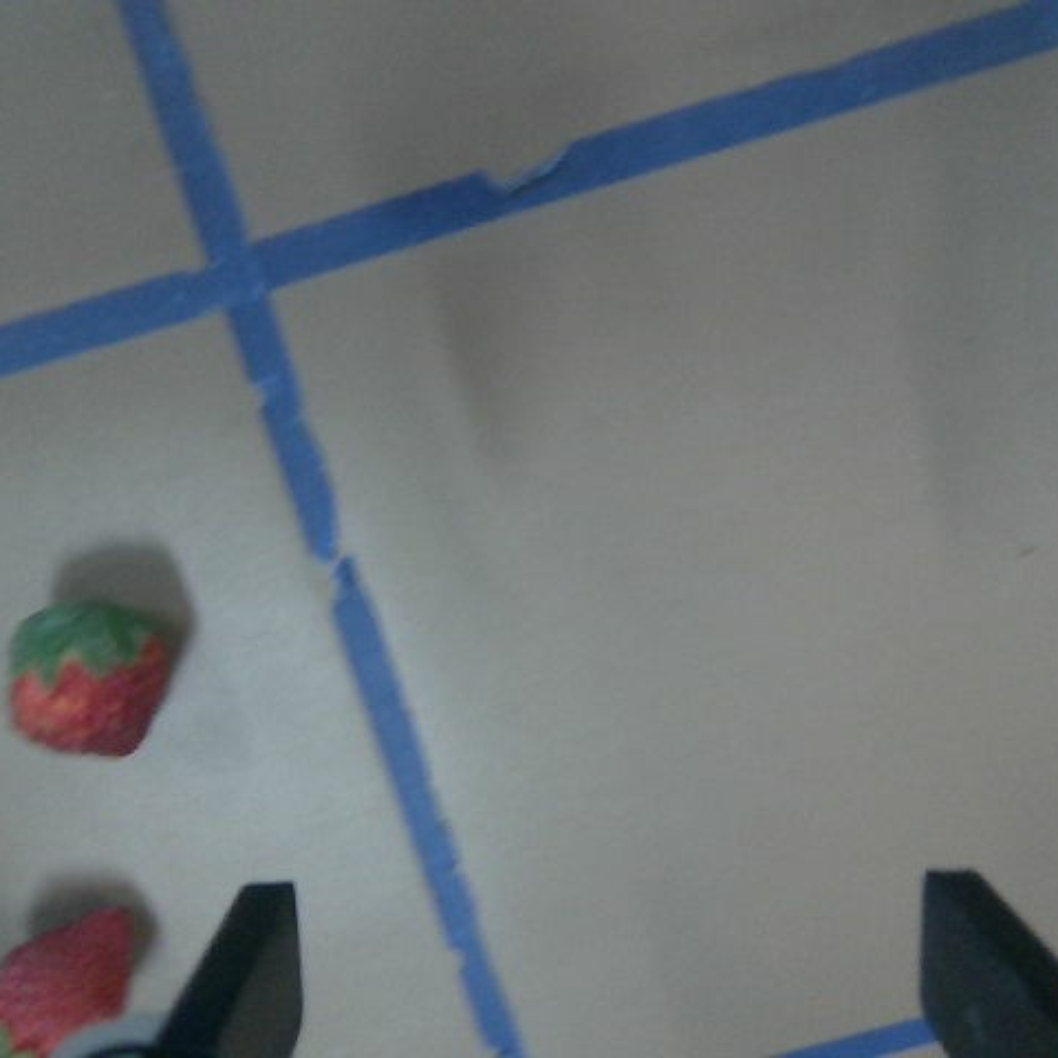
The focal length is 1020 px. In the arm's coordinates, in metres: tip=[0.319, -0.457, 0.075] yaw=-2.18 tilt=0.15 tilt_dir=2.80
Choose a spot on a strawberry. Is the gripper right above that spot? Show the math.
Strawberry: at (89, 660)
Spot straight below the gripper: (565, 695)
Gap right in the picture ≈ -0.097 m
Gap up in the picture ≈ 0.024 m
Picture right, in the arm's axes = (cos(yaw), sin(yaw)) = (cos(-2.18), sin(-2.18)) = (-0.572, -0.820)
Picture up, in the arm's axes = (-sin(yaw), cos(yaw)) = (0.820, -0.572)
Move = gap right × picture right + gap up × picture up = -0.097 × (-0.572, -0.820) + 0.024 × (0.820, -0.572) = (0.075, 0.066) m
Target = tip + move = (0.319, -0.457) + (0.075, 0.066) = (0.394, -0.391) m
Distance to move = √(0.075² + 0.066²) = 0.100 m
Lined up (within 0.02 m)? 0.100 ≥ 0.02, so no
